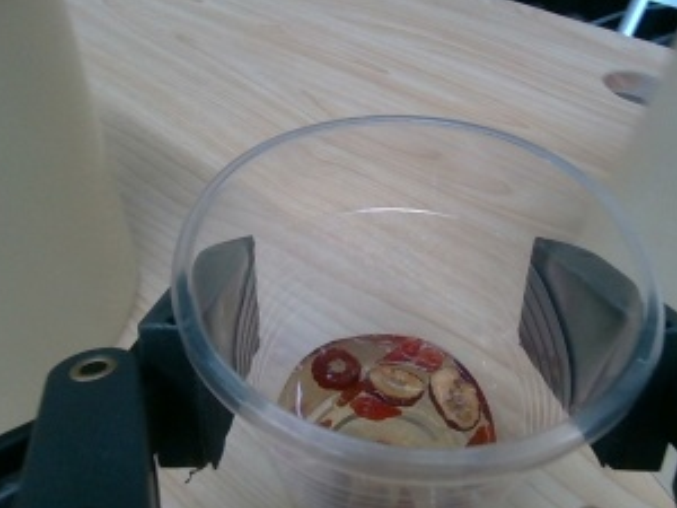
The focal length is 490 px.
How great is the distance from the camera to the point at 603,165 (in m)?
0.266

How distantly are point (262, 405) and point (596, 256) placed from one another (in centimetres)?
6.8

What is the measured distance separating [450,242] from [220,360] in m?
0.096

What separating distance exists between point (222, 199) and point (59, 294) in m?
0.090

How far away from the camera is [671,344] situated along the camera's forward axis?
0.071 meters

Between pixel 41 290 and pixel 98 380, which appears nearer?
pixel 98 380

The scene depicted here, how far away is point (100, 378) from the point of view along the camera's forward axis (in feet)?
0.210

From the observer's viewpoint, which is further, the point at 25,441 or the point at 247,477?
the point at 247,477

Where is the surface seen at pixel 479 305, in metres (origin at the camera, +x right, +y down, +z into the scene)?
(0.045, 0.017, 0.156)

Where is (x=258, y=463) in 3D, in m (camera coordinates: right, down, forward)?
(-0.025, 0.065, 0.152)

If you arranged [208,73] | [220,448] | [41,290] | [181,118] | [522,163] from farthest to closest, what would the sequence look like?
[208,73], [181,118], [41,290], [522,163], [220,448]

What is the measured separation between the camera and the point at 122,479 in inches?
1.92

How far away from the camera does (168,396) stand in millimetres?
75

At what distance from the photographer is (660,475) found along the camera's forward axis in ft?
0.494

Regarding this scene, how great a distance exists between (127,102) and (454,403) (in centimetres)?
26.0

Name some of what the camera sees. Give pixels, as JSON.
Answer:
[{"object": "clear cup", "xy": [418, 355]}]

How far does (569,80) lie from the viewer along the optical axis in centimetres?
33.2

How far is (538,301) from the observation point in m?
0.118
